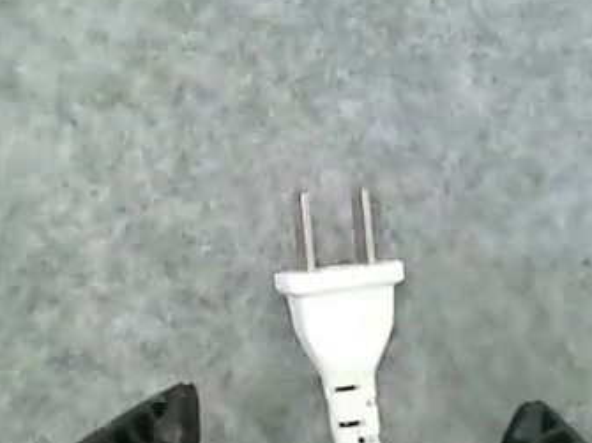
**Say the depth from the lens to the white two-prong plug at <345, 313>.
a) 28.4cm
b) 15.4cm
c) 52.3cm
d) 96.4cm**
b)

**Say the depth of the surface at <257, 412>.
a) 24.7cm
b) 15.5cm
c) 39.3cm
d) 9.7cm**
b)

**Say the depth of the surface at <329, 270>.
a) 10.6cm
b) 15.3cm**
b)

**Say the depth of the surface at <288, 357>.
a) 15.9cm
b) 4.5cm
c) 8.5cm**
a)

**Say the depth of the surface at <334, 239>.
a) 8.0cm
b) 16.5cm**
b)

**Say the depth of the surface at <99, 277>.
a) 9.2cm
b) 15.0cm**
b)

